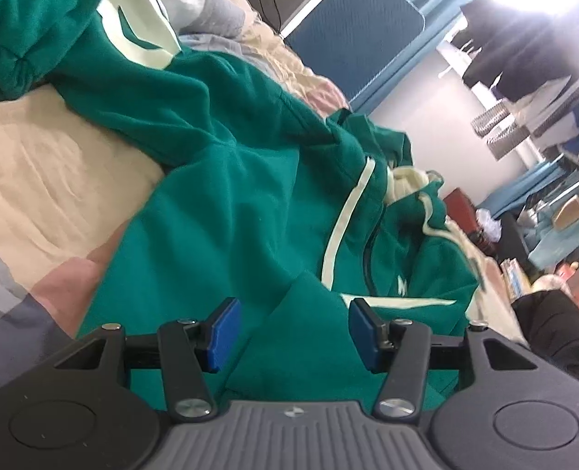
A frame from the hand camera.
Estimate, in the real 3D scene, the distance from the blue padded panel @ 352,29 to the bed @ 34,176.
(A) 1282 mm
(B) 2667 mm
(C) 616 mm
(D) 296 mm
A
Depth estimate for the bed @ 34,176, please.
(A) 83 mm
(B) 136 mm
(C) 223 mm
C
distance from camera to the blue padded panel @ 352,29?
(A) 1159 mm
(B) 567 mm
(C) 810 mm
A
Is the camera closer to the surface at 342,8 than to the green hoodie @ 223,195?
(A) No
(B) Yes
A
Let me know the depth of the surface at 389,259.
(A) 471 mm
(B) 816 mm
A
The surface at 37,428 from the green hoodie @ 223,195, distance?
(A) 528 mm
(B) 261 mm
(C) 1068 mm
B
